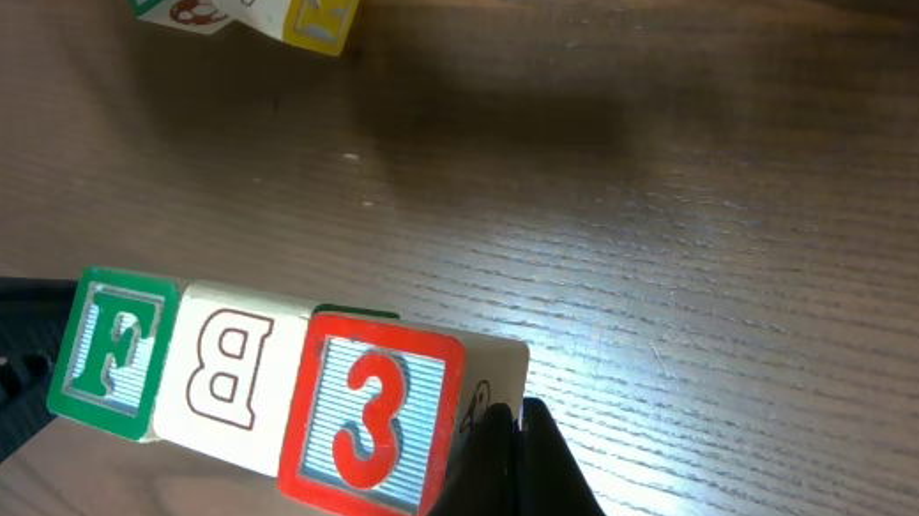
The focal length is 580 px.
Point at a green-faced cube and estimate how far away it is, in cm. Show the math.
Location: (124, 310)
Edge pixels: (98, 426), (127, 273)
Size in pixels = sqrt((127 - 98)**2 + (426 - 273)**2) = 156 px
Physical size ~ 2.9 cm
Distance = focal length * physical size / size in pixels = 580 * 2.9 / 156 = 10.8 cm
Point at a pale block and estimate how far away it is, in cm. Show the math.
Location: (227, 389)
Edge pixels: (212, 454), (251, 292)
Size in pixels = sqrt((251 - 212)**2 + (454 - 292)**2) = 167 px
Physical size ~ 2.8 cm
Distance = focal length * physical size / size in pixels = 580 * 2.8 / 167 = 9.7 cm
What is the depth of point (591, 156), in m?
0.173
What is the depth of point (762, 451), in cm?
16.7
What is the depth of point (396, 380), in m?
0.087
